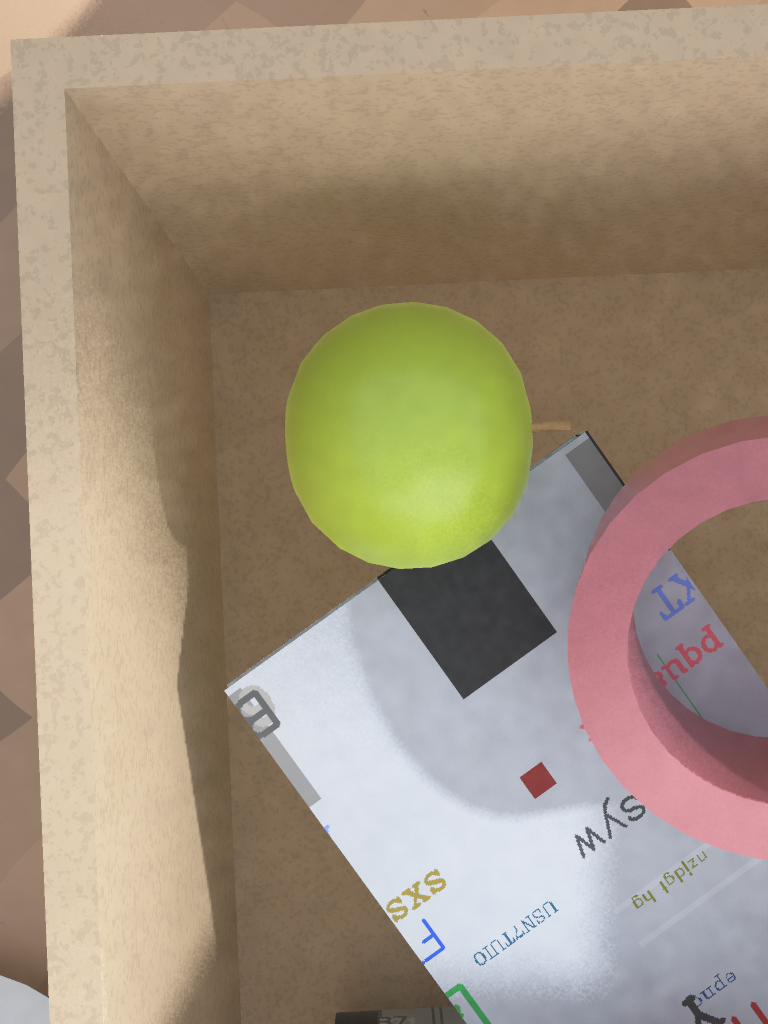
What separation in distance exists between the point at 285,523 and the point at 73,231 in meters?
0.224

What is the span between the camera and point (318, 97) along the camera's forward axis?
27.4 centimetres

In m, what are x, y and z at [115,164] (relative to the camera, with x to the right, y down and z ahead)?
(-0.067, -0.086, 0.311)

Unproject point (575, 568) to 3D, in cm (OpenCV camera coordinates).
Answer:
(5.5, 1.6, 35.7)

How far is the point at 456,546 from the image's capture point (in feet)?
1.050

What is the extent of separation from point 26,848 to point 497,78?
344 mm

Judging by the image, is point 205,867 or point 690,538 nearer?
point 205,867

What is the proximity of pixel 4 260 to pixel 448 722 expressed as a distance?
0.260 m

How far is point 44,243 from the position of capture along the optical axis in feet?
0.856

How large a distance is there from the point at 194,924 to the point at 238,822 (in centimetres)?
9.8

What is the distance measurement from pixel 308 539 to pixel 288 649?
126 millimetres

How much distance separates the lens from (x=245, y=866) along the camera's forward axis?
0.473 m

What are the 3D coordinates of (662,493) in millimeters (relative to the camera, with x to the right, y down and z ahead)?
(66, -4, 298)

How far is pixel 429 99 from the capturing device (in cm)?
27.8

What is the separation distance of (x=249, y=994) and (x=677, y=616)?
233 millimetres

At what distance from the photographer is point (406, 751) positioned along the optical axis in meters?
0.356

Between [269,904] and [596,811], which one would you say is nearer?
[596,811]

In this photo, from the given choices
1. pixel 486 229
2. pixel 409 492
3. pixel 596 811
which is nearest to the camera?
pixel 409 492

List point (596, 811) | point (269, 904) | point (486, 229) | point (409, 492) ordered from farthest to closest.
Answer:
1. point (269, 904)
2. point (486, 229)
3. point (596, 811)
4. point (409, 492)

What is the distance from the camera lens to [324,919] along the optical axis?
0.473m

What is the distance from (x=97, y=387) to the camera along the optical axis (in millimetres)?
280

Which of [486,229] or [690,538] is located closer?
[486,229]

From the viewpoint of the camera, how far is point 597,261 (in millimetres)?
453
